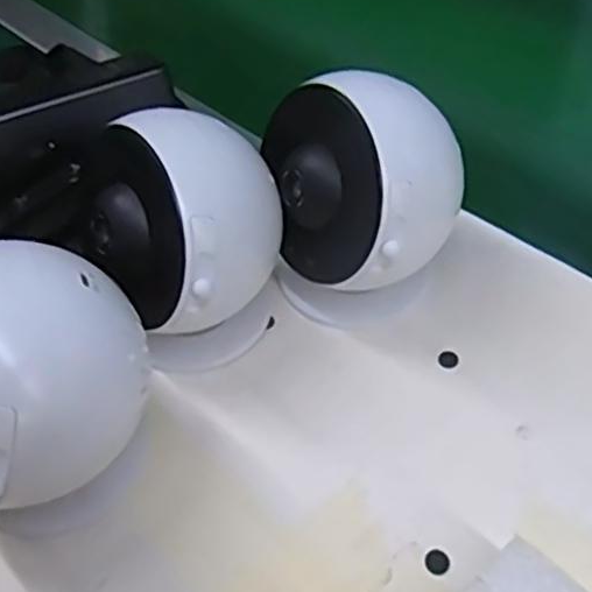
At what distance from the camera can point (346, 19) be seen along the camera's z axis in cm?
182.7

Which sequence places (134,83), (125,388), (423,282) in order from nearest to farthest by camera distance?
1. (125,388)
2. (423,282)
3. (134,83)

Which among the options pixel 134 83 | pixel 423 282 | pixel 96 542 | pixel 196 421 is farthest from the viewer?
pixel 134 83

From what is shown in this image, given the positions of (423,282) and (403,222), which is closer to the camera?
(403,222)

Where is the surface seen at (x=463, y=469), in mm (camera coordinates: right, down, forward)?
(78, 81, 352)

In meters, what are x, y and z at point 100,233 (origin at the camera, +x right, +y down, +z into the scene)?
(-0.092, -0.029, 0.357)

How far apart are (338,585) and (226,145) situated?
0.199 m

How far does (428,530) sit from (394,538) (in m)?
0.016

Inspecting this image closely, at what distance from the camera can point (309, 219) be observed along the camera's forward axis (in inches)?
14.74

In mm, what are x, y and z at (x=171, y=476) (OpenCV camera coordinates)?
(-59, 85, 359)

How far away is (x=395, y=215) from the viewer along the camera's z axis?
1.107 feet

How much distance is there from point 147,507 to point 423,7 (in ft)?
4.974

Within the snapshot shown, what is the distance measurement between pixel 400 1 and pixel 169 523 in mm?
1565

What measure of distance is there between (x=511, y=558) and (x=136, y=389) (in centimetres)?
16.1

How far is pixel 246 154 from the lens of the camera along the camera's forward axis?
35.2 cm

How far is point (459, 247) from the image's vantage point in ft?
1.444

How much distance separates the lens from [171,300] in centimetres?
34.2

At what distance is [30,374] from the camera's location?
0.965 feet

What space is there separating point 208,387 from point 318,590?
4.64 inches

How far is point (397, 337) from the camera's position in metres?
0.406

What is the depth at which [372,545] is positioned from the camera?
327mm

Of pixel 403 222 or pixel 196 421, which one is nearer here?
pixel 403 222
